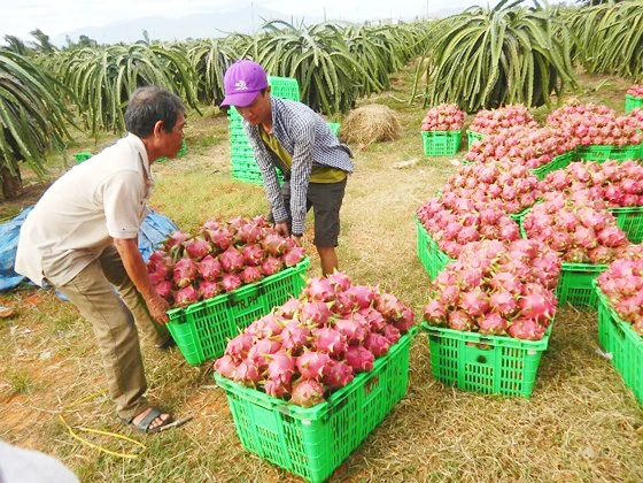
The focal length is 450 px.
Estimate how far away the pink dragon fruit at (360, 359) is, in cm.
184.9
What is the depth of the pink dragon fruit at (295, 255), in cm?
275.0
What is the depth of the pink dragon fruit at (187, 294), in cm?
240.4
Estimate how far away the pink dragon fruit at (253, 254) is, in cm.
266.4
